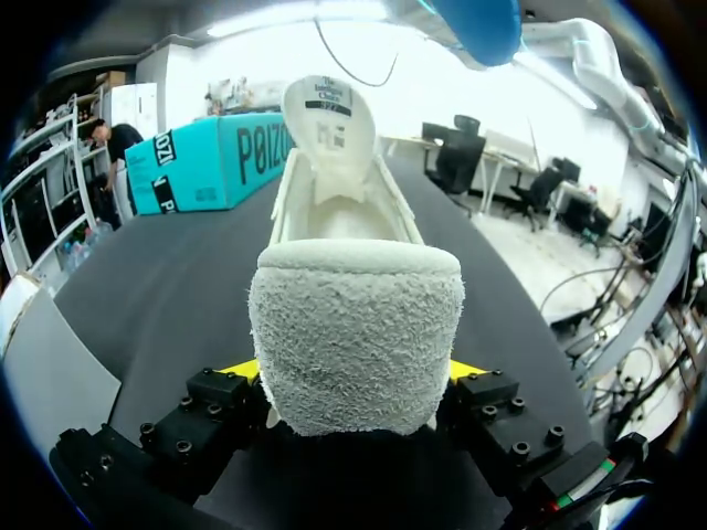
nearest to cam (the point at [181, 316]|the point at [512, 114]): The point at [181, 316]
depth offset the point at [429, 77] relative to the point at [540, 256]: 0.30 metres
est. distance the point at [512, 114] to the point at [429, 77]: 1.39 metres
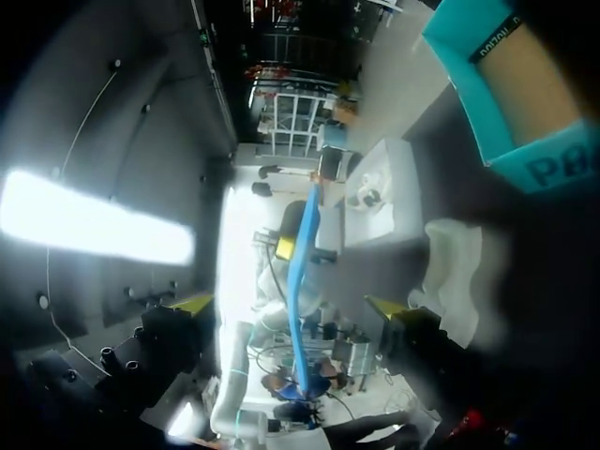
nearest to cam (the point at [172, 116]|the point at [204, 182]): The point at [172, 116]
depth offset the point at [409, 219] relative to the point at [390, 321]: 0.37 metres
est. distance the point at [373, 75] to the point at [272, 125]: 2.42 metres
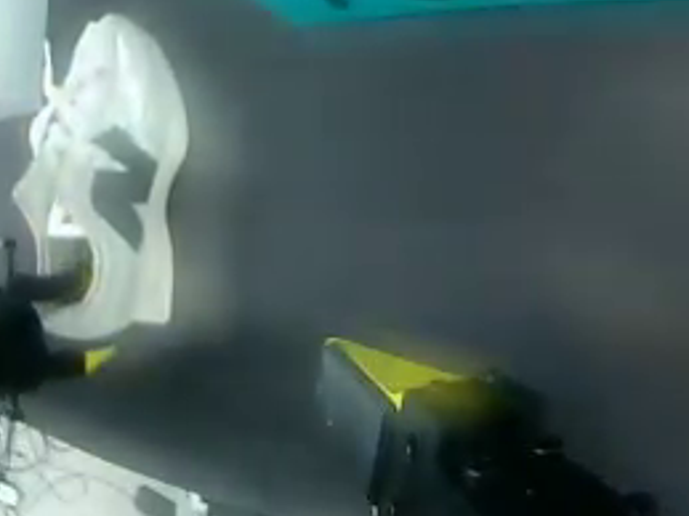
nearest to cam (the point at [230, 182]|the point at [578, 118]): The point at [578, 118]
depth offset the point at [54, 43] relative to the point at [256, 376]: 0.07 metres
est. distance the point at [405, 150] to the point at [256, 376]: 0.21 metres
